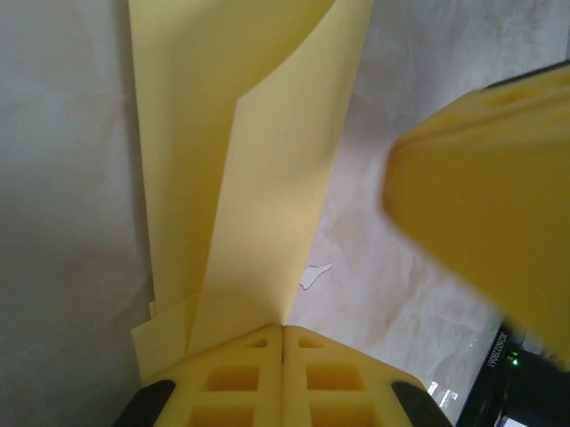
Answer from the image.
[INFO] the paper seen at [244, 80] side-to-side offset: Left by 8 mm.
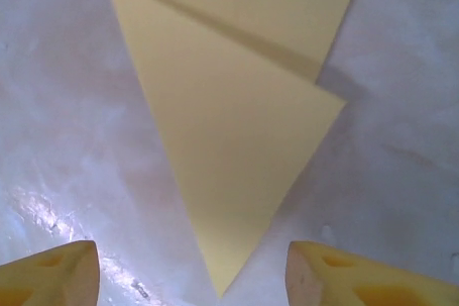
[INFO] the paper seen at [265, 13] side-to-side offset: Right by 33 mm.
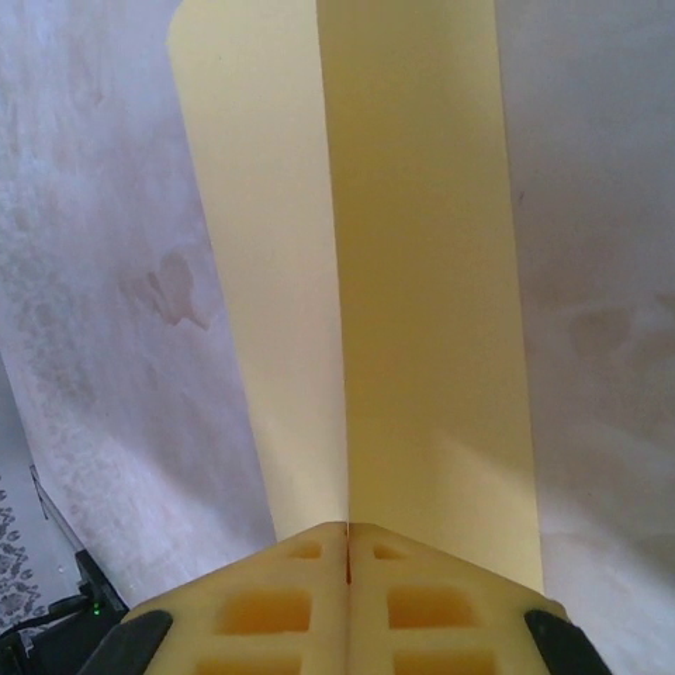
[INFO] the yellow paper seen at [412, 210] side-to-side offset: Right by 12 mm.
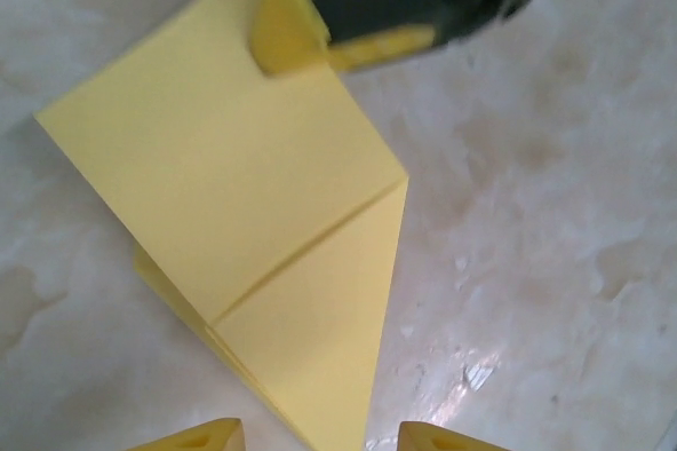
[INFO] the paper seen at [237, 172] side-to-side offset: Left by 31 mm.
